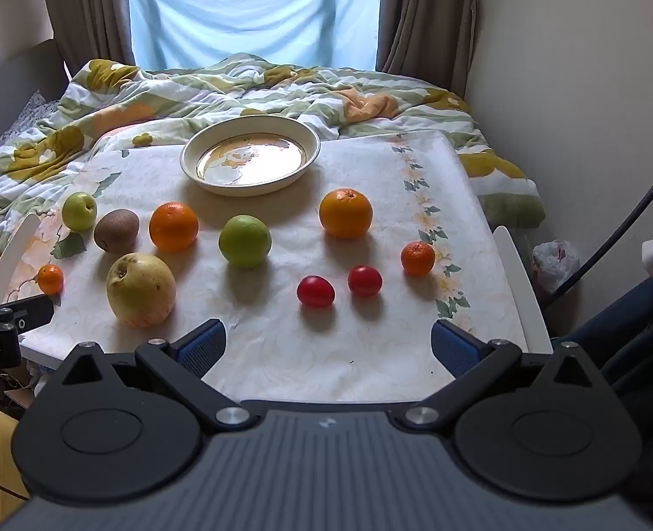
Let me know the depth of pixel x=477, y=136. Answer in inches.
34.4in
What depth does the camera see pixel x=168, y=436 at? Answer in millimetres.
47mm
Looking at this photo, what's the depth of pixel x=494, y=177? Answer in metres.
0.608m
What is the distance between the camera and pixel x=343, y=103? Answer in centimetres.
89.1cm
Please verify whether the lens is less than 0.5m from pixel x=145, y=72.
nope
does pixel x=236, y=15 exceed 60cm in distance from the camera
yep
